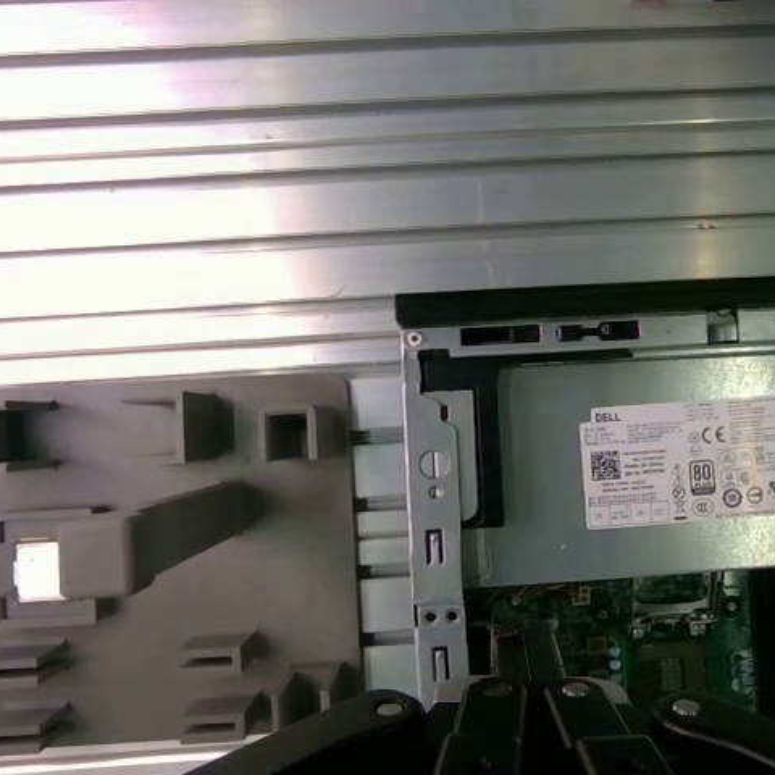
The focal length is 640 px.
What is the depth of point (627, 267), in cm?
38.8
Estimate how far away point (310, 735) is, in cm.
9.4
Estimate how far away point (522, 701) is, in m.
0.107
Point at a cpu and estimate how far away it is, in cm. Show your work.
Location: (39, 569)
Edge pixels: (33, 541), (40, 601)
Size in the image = √((40 - 33)² + (601 - 541)²) = 60 px
Actual size ≈ 3.4 cm
Depth = focal length × actual size / size in the image = 640 × 3.4 / 60 = 36.3 cm
